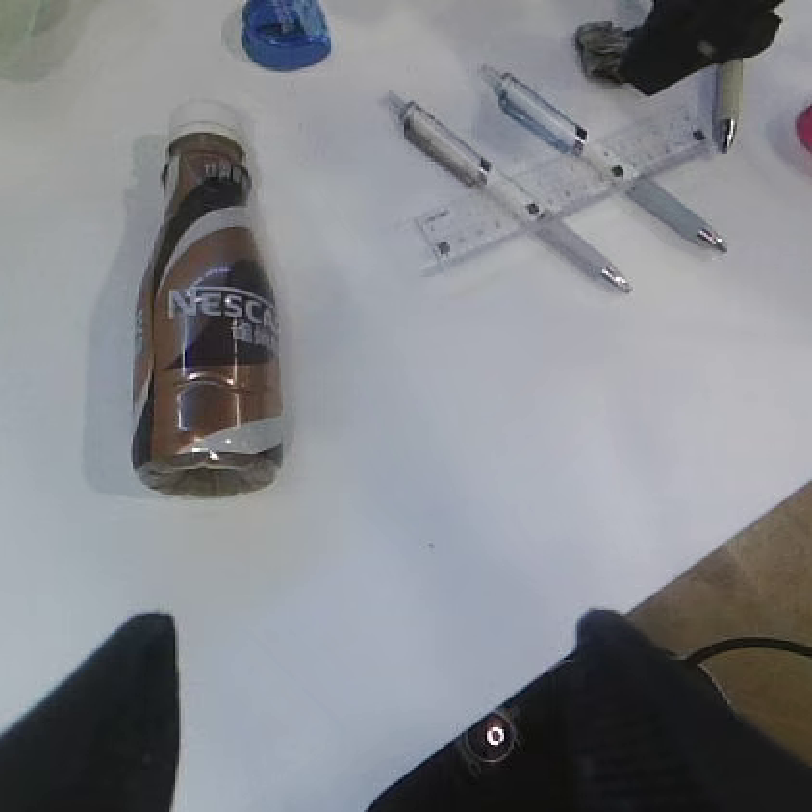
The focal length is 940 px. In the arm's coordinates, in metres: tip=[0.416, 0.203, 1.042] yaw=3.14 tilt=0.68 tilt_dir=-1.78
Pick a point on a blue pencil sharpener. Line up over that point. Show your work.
Blue pencil sharpener: at (287, 37)
Where the gripper would land: (258, 702)
Error right in the picture: about 0.003 m
Error up in the picture: about 0.300 m
Picture right, in the arm's axes = (cos(yaw), sin(yaw)) = (cos(3.14), sin(3.14)) = (-1.000, 0.002)
Picture up, in the arm's axes = (-sin(yaw), cos(yaw)) = (-0.002, -1.000)
Move = error right * picture right + error up * picture up = 0.003 * (-1.000, 0.002) + 0.300 * (-0.002, -1.000) = (-0.004, -0.300) m
New position = tip + move = (0.416, 0.203) + (-0.004, -0.300) = (0.412, -0.097) m
Distance to move = sqrt((-0.004)^2 + (-0.300)^2) = 0.300 m
Lined up already (within 0.02 m)? 0.300 >= 0.02, so no
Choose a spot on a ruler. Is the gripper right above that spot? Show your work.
Ruler: at (462, 229)
Where the gripper would land: (258, 702)
Error right in the picture: about 0.088 m
Error up in the picture: about 0.213 m
Picture right, in the arm's axes = (cos(yaw), sin(yaw)) = (cos(3.14), sin(3.14)) = (-1.000, 0.002)
Picture up, in the arm's axes = (-sin(yaw), cos(yaw)) = (-0.002, -1.000)
Move = error right * picture right + error up * picture up = 0.088 * (-1.000, 0.002) + 0.213 * (-0.002, -1.000) = (-0.088, -0.213) m
New position = tip + move = (0.416, 0.203) + (-0.088, -0.213) = (0.328, -0.010) m
Distance to move = sqrt((-0.088)^2 + (-0.213)^2) = 0.230 m
Lined up (within 0.02 m)? 0.230 >= 0.02, so no
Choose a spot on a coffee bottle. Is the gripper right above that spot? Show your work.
Coffee bottle: at (210, 428)
Where the gripper would land: (258, 702)
Error right in the picture: about -0.024 m
Error up in the picture: about 0.095 m
Picture right, in the arm's axes = (cos(yaw), sin(yaw)) = (cos(3.14), sin(3.14)) = (-1.000, 0.002)
Picture up, in the arm's axes = (-sin(yaw), cos(yaw)) = (-0.002, -1.000)
Move = error right * picture right + error up * picture up = -0.024 * (-1.000, 0.002) + 0.095 * (-0.002, -1.000) = (0.024, -0.095) m
New position = tip + move = (0.416, 0.203) + (0.024, -0.095) = (0.440, 0.108) m
Distance to move = sqrt(0.024^2 + (-0.095)^2) = 0.098 m
Lined up (within 0.02 m)? 0.098 >= 0.02, so no
